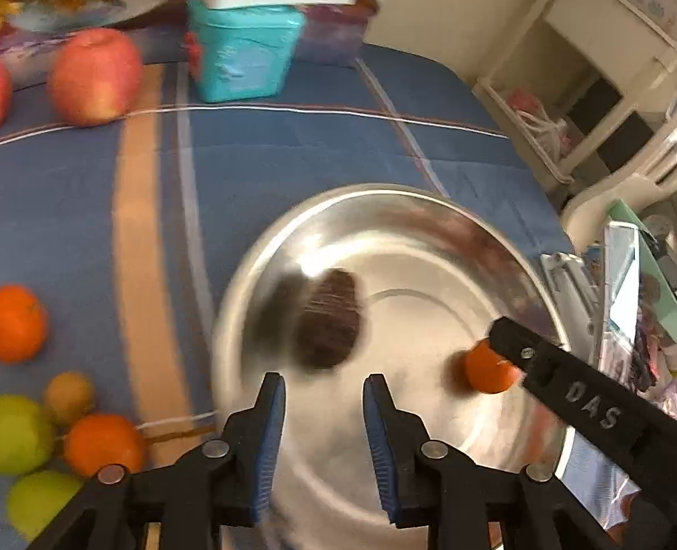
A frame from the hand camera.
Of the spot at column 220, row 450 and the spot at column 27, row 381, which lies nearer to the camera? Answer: the spot at column 220, row 450
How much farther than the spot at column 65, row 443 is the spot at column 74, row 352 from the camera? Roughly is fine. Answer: ~0.03 meters
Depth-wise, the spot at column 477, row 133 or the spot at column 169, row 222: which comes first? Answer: the spot at column 169, row 222
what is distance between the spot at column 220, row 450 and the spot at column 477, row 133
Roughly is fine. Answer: ~0.41 meters
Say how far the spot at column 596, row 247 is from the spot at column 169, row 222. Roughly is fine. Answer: ~0.45 meters
